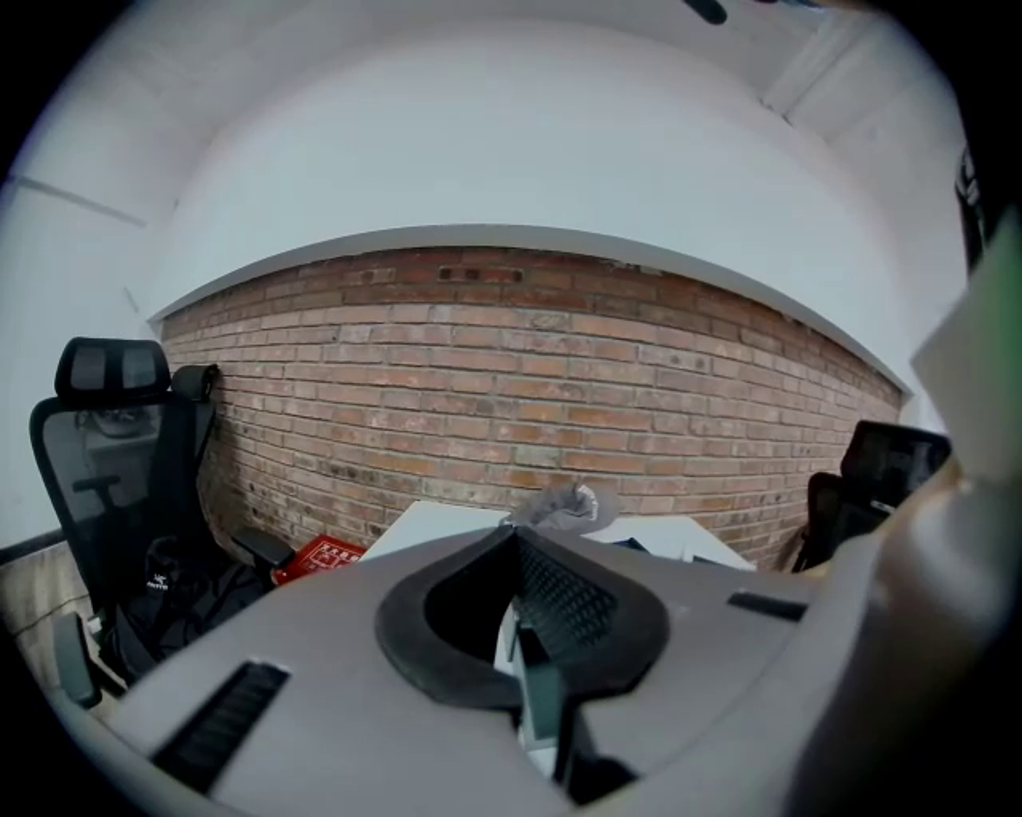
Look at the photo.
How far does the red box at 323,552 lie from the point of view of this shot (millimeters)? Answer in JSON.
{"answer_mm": 613}
